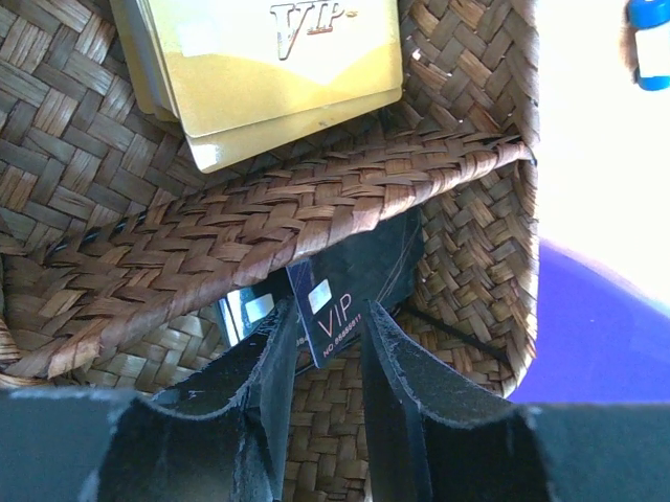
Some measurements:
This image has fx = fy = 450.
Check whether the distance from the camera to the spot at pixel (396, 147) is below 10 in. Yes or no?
yes
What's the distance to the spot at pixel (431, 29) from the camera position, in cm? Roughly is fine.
16 cm
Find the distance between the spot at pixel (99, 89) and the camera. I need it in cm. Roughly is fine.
14 cm
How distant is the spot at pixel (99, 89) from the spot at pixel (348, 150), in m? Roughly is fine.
0.09 m
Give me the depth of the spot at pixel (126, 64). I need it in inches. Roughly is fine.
6 in
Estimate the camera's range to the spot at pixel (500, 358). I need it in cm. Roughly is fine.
19 cm
